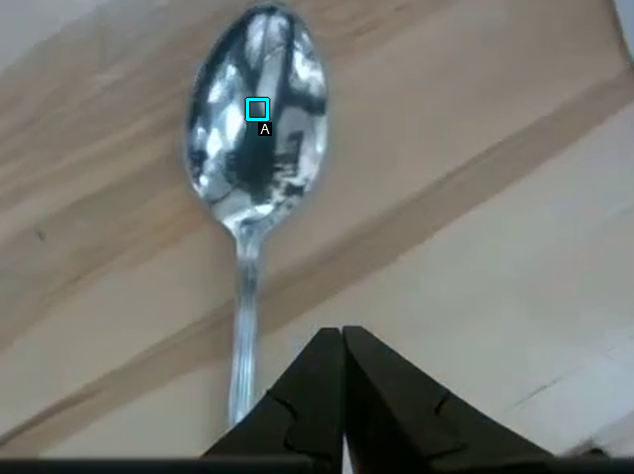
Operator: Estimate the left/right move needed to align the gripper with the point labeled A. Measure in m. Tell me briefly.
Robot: I'd say 0.021 m left.
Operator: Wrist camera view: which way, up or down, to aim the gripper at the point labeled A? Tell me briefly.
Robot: Up in the wrist-cam view.
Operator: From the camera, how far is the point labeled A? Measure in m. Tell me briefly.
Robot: 0.136 m.
